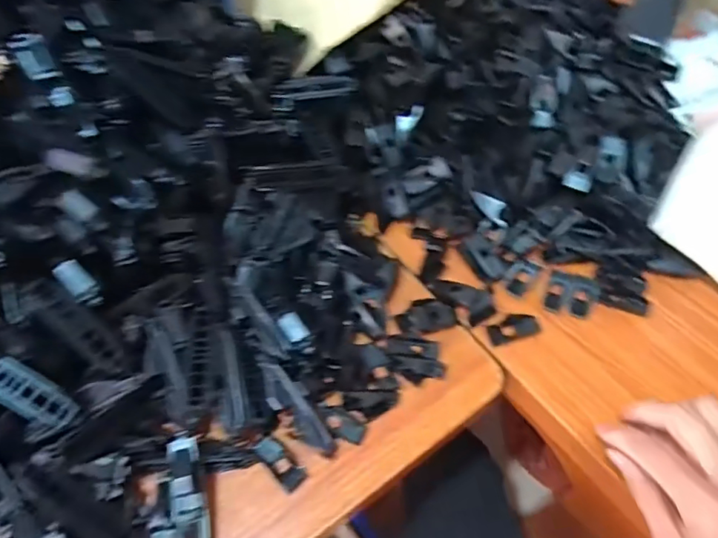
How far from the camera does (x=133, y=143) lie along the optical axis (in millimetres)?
387

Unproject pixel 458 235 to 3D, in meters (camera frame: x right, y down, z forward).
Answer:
(0.086, -0.029, 0.462)

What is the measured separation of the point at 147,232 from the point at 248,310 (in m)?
0.096

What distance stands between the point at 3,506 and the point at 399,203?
0.350 m

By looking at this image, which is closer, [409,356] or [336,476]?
[336,476]

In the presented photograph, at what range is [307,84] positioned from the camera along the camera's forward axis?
466 millimetres

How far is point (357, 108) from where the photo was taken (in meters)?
0.483

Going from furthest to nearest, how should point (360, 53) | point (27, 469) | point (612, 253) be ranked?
point (360, 53)
point (612, 253)
point (27, 469)

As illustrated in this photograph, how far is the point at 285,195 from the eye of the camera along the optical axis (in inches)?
16.87

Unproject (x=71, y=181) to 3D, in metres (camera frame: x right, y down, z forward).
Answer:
(-0.183, -0.056, 0.338)

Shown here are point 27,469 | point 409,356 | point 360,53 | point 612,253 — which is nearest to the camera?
point 27,469

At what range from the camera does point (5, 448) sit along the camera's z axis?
0.315 metres

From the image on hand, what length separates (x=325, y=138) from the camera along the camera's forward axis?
45.6 cm

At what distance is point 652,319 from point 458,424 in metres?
0.185

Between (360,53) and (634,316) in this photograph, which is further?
(360,53)

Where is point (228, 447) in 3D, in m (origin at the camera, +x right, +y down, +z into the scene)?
(-0.088, 0.120, 0.358)

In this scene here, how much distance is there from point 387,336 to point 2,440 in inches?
10.18

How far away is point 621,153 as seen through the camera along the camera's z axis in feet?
1.473

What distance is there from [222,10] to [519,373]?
39.4 centimetres

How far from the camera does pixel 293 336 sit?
36.6 centimetres

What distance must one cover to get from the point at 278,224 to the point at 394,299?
11.1 cm

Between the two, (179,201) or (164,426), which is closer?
(164,426)

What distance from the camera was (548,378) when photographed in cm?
39.8
